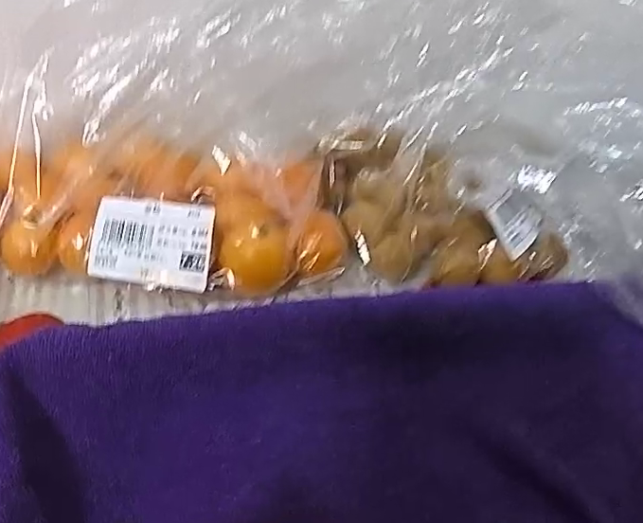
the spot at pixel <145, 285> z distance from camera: 25.4 cm
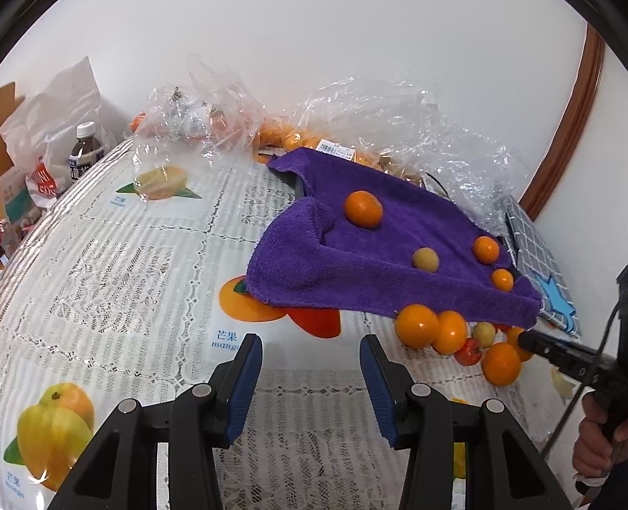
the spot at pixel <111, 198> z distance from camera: 18.6 cm
